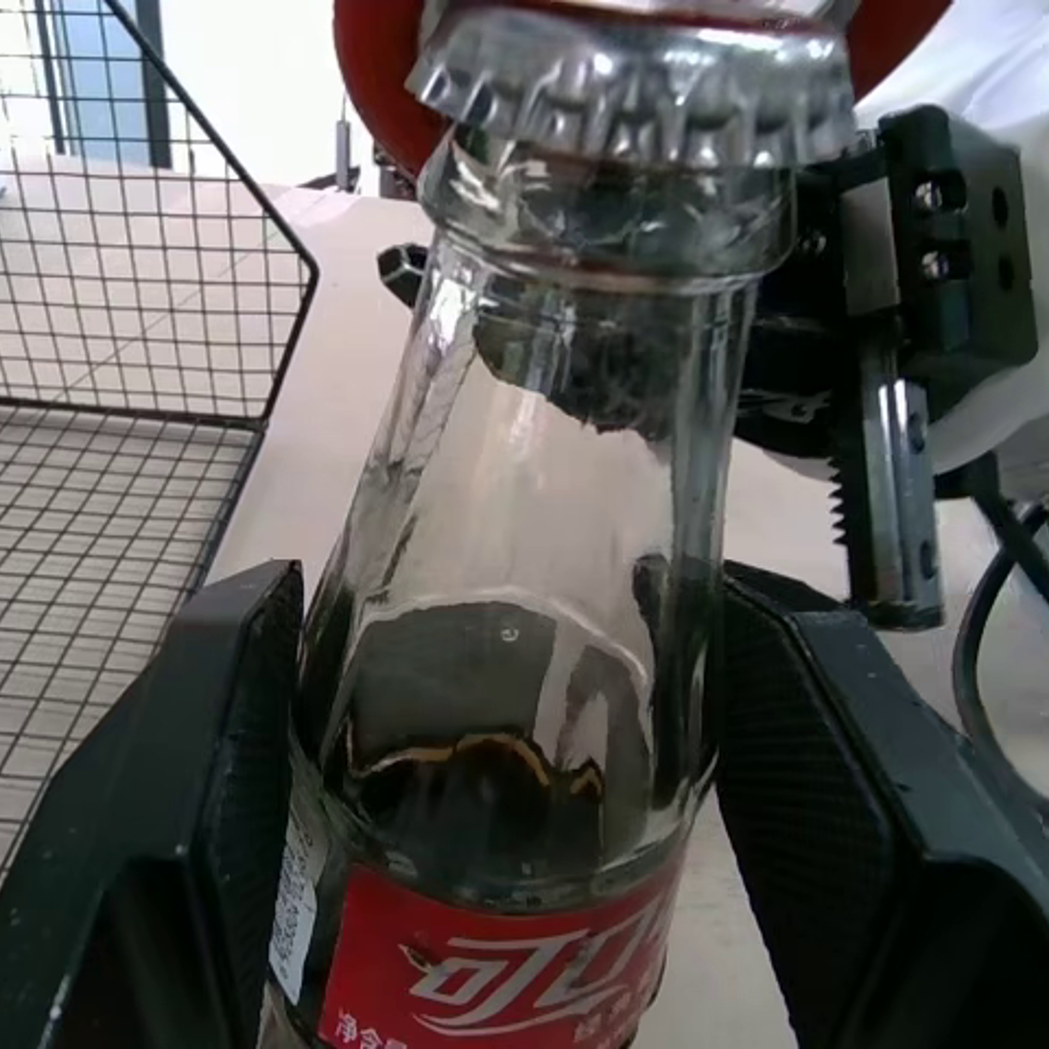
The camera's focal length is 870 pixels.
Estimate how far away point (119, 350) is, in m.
0.426
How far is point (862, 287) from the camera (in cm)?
12.7
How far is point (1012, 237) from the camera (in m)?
0.127
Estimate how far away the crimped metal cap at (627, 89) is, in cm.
6.9
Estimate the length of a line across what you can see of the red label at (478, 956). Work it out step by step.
Actual size ≈ 3.5 cm
Endpoints: (335, 956), (663, 956)
Apparent size = 663 - 335 = 328 px
